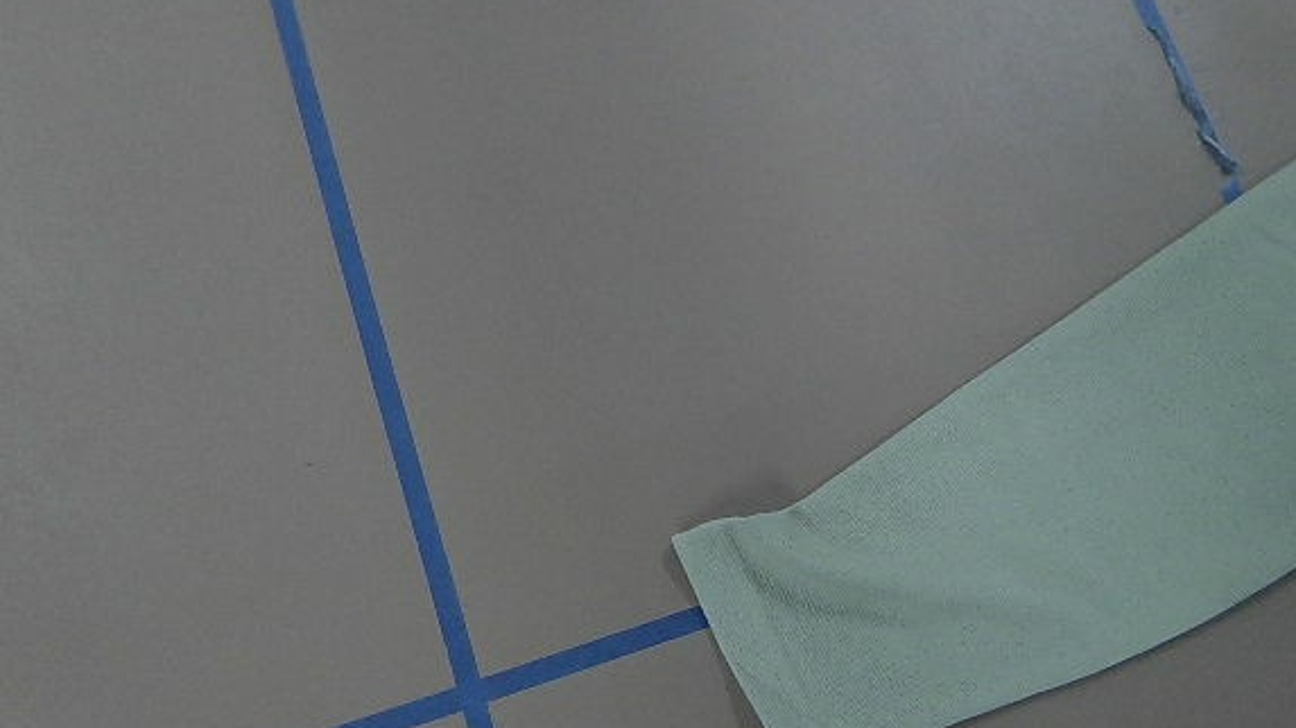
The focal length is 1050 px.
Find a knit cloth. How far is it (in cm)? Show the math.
Location: (1229, 412)
Endpoints: (1072, 313), (1270, 582)
Size in the image = sqrt((1270 - 1072)^2 + (582 - 313)^2) = 334 px
Real size: about 14.6 cm
Distance from the camera = focal length * real size / size in the image = 1050 * 14.6 / 334 = 45.9 cm
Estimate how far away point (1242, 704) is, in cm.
44.7
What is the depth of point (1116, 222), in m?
0.493
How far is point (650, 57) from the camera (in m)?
0.496
